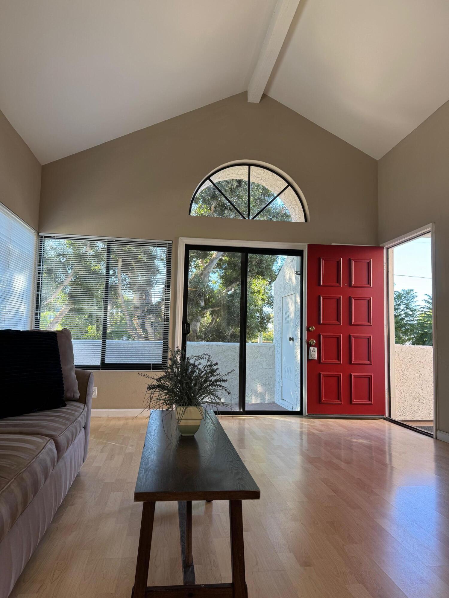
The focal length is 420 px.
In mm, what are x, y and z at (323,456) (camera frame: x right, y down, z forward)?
(804, 1277, 3381)

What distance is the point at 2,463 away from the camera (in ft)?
5.00

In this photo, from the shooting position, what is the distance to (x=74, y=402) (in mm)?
2791

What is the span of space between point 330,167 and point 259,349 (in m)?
2.55

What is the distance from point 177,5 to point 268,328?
348 centimetres

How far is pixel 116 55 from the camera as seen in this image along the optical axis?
378 cm

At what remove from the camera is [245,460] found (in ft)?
10.5

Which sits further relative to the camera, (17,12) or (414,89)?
(414,89)

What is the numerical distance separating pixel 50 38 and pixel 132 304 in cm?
268

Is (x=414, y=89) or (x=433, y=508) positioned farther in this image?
(x=414, y=89)

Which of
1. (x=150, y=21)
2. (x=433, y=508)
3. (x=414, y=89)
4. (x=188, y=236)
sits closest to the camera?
(x=433, y=508)

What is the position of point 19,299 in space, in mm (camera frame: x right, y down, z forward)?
(-2133, 8, 4352)

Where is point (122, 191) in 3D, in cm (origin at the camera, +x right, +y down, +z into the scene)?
(-122, -129, 500)

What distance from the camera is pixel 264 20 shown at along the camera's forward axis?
4.10m

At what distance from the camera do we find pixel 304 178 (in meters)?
5.38

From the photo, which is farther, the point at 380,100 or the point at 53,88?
the point at 380,100

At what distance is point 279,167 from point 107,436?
3.76 meters

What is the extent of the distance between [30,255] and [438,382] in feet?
14.8

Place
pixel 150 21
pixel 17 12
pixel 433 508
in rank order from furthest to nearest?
pixel 150 21 → pixel 17 12 → pixel 433 508

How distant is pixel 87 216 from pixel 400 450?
409 cm

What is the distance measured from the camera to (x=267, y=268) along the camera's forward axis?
5.34 metres

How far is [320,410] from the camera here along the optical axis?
5082 mm

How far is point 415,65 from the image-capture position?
4004 mm
